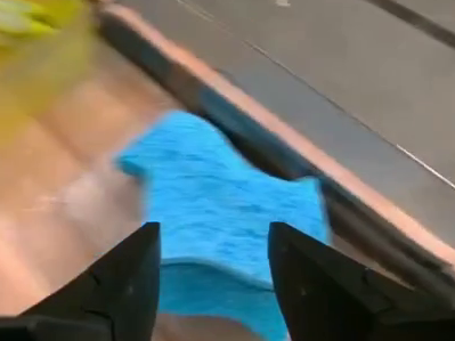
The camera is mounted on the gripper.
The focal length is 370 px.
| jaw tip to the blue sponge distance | 10.6 centimetres |
